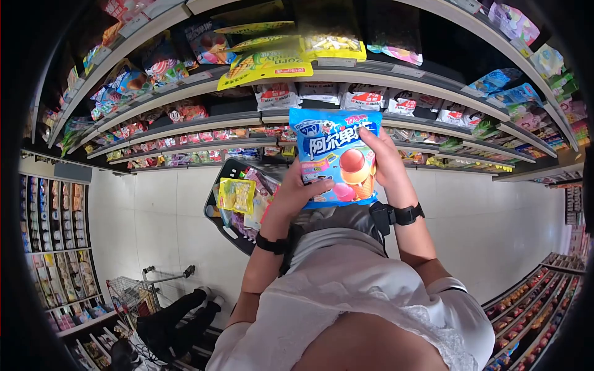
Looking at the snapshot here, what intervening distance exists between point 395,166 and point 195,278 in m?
1.79

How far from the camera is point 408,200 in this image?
31.7 cm

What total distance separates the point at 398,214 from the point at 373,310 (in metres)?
0.21

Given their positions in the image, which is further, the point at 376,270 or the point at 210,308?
the point at 210,308

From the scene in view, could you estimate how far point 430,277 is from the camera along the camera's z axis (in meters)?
0.27

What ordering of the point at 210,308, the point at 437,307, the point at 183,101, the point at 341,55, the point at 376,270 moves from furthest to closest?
1. the point at 210,308
2. the point at 183,101
3. the point at 341,55
4. the point at 376,270
5. the point at 437,307

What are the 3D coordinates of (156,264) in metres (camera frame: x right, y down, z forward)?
(-1.554, 0.761, 1.366)

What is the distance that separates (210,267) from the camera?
1.37m

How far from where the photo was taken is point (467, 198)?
133.0cm

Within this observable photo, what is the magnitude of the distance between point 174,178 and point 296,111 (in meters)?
1.60

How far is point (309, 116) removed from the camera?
0.31 metres

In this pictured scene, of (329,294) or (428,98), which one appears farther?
(428,98)

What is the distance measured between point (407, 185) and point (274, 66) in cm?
32.4

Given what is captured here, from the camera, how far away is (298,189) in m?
0.32

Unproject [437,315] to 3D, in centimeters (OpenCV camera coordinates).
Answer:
(15.2, 14.8, 14.7)

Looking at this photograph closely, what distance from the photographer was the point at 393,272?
0.754 ft

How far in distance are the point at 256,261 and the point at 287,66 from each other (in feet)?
1.25

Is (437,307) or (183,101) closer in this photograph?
(437,307)

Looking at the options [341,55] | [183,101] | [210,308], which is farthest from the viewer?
[210,308]

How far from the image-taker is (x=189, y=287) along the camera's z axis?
136.3 centimetres

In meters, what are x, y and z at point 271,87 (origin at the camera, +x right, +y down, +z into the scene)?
(-0.118, -0.328, 0.540)

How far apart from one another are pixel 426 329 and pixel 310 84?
726 mm

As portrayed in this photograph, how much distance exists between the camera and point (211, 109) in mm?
680
